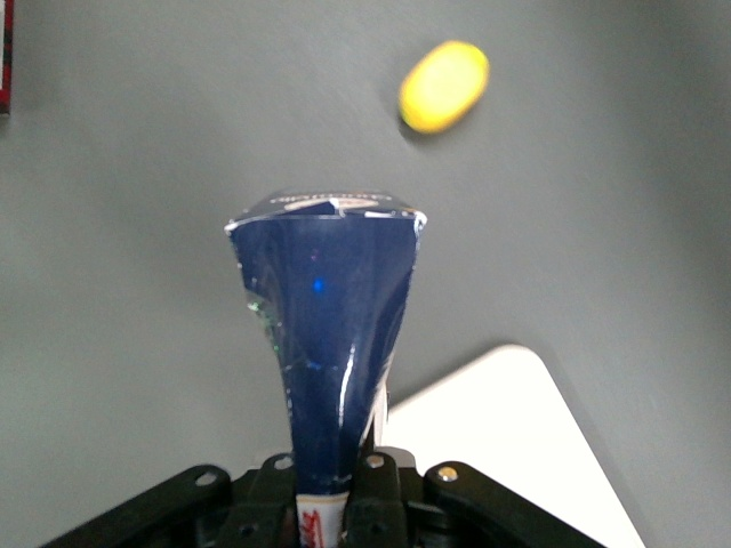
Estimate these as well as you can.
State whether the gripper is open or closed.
The gripper is closed around an item.
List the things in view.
Blue package, yellow oval object, white flat object, red-edged item, black gripper
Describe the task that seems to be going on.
The gripper seems to be picking up or moving a shiny blue package above a grey surface.
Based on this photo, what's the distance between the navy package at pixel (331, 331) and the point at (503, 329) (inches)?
15.0 in
